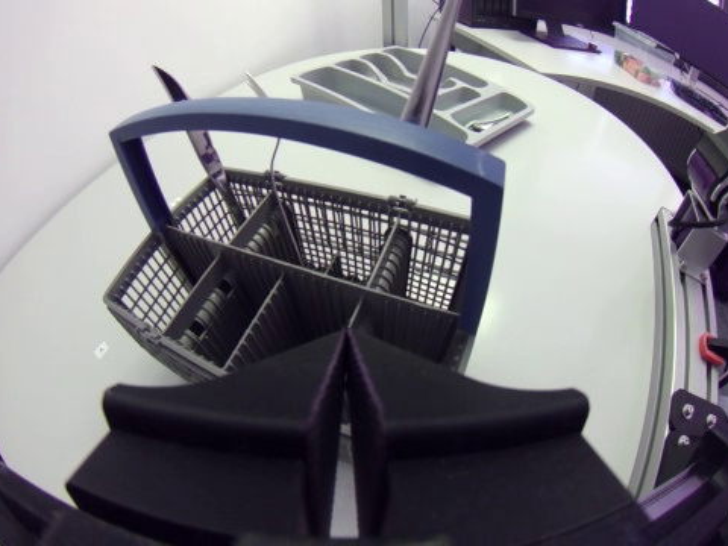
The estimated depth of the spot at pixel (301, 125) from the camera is 10.7 centimeters.
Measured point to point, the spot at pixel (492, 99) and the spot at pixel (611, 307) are 40.6 centimeters apart.
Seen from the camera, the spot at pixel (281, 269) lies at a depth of 19.5 centimeters.
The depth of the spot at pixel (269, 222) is 25.4 centimeters.
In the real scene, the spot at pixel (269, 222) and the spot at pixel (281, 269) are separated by 7.3 centimeters, point to point.
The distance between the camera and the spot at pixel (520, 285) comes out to 32.3 centimeters.
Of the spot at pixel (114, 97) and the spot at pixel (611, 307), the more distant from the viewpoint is the spot at pixel (114, 97).
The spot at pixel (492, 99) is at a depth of 51.7 centimeters.
